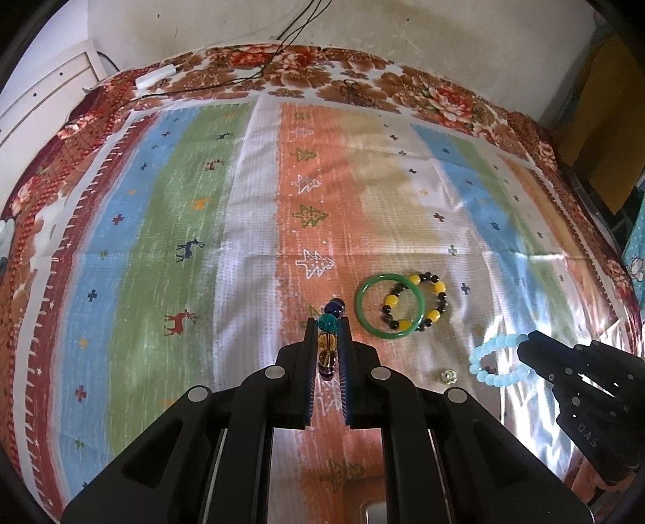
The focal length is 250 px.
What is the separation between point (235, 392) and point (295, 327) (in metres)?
0.159

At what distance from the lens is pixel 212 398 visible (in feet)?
0.206

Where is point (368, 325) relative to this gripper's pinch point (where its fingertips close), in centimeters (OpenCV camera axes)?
(4.1, 2.3, 10.7)

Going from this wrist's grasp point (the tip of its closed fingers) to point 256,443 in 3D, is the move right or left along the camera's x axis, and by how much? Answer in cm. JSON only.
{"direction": "left", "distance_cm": 1.6}

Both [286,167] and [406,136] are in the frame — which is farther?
[406,136]

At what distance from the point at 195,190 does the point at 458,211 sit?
0.402 metres

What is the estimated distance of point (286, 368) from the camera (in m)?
0.083

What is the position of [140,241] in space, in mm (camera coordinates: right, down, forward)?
(-224, -30, 236)

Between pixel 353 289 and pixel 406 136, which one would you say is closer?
pixel 353 289

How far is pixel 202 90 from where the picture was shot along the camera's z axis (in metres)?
0.461

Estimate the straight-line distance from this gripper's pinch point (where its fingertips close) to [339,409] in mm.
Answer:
109

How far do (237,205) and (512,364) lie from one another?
41.3 centimetres

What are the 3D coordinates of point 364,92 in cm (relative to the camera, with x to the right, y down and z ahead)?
(10.4, -48.4, 56.2)

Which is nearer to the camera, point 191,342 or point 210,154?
point 191,342

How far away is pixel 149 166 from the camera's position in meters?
0.303

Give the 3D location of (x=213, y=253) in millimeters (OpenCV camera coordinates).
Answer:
(-122, -14, 247)

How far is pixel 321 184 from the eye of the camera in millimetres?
337

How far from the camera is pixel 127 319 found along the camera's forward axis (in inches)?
7.42

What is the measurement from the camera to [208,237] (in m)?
0.257

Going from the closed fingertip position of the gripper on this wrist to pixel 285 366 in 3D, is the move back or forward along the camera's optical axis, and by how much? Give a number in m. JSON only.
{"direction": "back", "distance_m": 0.046}

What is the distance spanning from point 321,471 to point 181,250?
262 millimetres

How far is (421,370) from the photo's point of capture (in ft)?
0.732

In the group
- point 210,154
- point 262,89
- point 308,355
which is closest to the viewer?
point 308,355

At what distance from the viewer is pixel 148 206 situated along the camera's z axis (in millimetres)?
263

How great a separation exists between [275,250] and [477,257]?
27.8 cm

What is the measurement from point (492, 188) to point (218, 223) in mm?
539

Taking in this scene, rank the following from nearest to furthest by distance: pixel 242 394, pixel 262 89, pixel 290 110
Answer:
pixel 242 394 → pixel 290 110 → pixel 262 89
